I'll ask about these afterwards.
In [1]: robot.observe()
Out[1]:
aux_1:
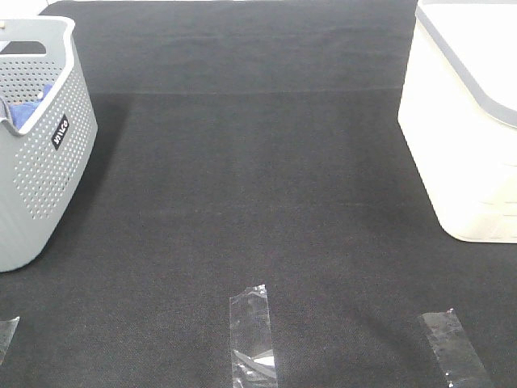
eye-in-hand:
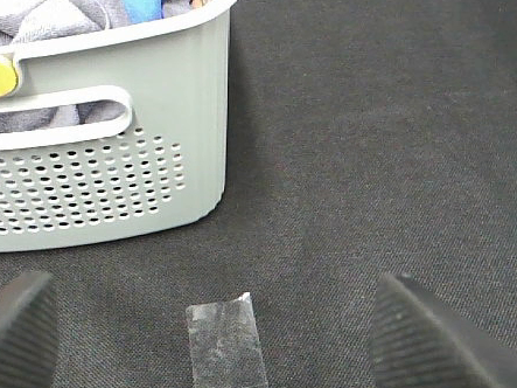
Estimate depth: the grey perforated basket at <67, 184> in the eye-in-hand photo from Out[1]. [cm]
35.3

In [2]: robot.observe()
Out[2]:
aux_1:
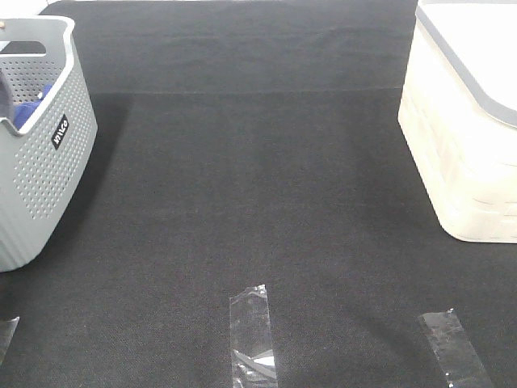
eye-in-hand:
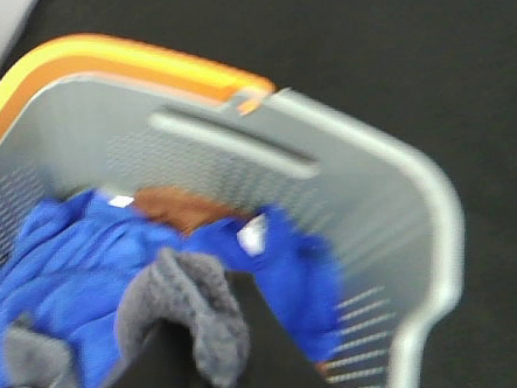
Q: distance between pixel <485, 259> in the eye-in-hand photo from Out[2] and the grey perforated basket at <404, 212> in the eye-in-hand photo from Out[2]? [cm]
22.8

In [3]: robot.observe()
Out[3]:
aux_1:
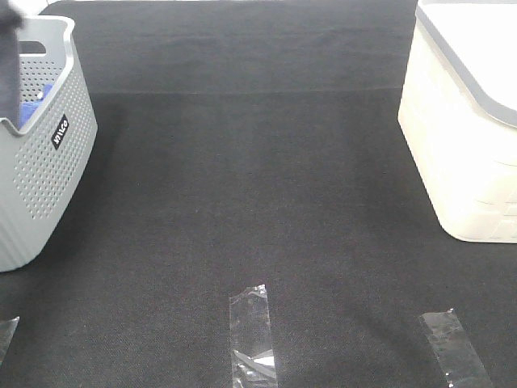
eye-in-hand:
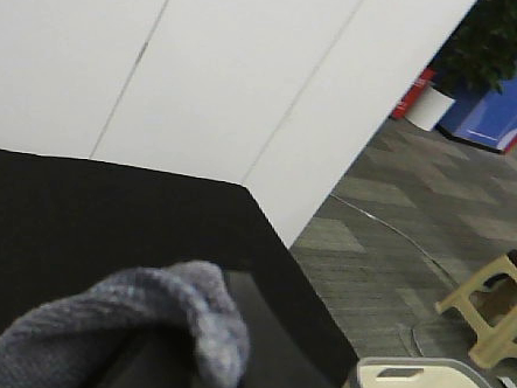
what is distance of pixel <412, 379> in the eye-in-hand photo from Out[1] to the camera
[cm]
10.5

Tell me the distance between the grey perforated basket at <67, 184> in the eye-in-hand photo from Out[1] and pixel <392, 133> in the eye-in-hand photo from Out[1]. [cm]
27.8

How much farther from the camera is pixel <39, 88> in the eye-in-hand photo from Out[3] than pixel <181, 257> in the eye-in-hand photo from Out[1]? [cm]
58.8

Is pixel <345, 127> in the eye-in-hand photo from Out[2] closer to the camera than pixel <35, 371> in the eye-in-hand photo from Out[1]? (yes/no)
no

